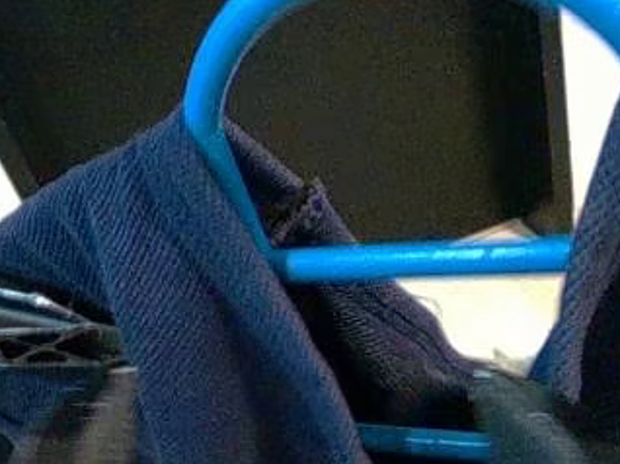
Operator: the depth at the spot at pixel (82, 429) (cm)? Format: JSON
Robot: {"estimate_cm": 8.8}
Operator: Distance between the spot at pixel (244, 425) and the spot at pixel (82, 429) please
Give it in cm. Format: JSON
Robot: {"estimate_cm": 5.1}
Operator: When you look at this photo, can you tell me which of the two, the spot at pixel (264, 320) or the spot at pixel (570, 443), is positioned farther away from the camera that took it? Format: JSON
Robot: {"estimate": "spot at pixel (264, 320)"}
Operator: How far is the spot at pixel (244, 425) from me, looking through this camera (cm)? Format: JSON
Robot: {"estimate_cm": 13.5}
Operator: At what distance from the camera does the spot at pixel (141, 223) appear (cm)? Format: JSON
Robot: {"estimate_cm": 14.0}
